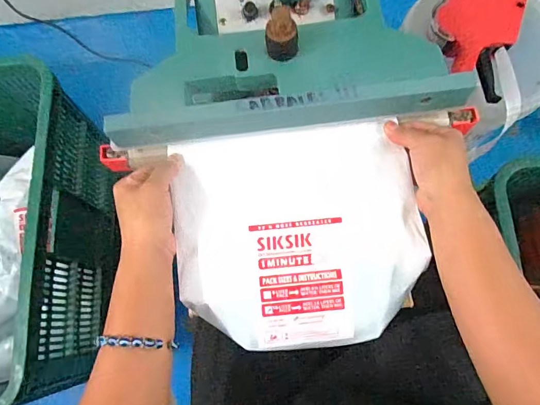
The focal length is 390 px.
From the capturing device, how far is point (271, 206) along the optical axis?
404 mm

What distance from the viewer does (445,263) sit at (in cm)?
36.2

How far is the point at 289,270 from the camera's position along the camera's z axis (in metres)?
0.386

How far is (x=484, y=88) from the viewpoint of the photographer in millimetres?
603

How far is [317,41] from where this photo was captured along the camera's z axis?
390 millimetres

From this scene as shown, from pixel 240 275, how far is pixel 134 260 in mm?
102

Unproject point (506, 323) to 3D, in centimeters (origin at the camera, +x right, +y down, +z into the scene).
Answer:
(19.7, 10.1, 32.5)

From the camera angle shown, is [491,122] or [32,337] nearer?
[32,337]

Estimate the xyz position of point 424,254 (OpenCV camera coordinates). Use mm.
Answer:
(154, 52, 387)

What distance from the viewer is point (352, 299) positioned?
0.385 m

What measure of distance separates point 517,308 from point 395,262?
0.346 ft

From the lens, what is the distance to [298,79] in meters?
0.380

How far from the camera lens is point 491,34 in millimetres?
600

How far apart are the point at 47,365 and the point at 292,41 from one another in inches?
21.25

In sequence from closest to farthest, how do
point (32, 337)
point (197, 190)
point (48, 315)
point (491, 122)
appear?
point (197, 190) < point (32, 337) < point (48, 315) < point (491, 122)

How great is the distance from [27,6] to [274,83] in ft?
3.671

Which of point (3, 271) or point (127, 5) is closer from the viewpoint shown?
point (3, 271)

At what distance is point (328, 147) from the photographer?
0.425 m

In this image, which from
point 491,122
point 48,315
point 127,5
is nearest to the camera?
point 48,315

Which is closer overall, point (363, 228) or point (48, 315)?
point (363, 228)

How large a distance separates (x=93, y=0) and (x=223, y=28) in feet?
3.343

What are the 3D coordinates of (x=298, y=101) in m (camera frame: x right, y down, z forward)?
(0.027, -0.096, 0.372)

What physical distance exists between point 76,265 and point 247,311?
1.264ft
